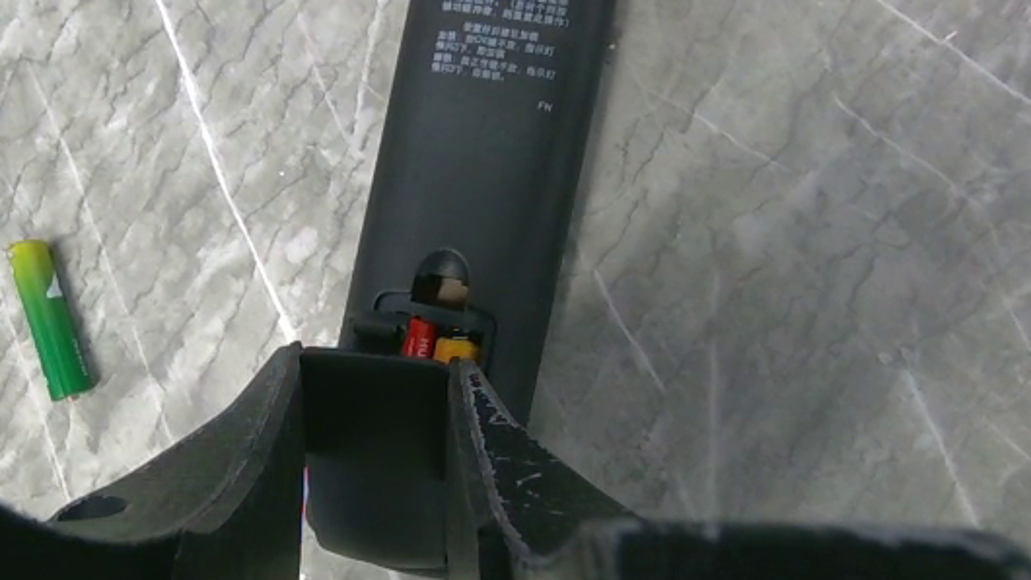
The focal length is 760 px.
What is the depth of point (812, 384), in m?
0.17
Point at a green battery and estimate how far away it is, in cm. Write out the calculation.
Pixel: (51, 322)
Endpoints: (24, 242), (74, 395)
Size in pixels = sqrt((74 - 24)**2 + (395 - 242)**2) = 161 px
Actual size ~ 4.3 cm
Distance from the camera = focal length * actual size / size in pixels = 760 * 4.3 / 161 = 20.3 cm
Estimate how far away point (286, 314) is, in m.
0.19
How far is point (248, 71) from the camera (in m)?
0.20
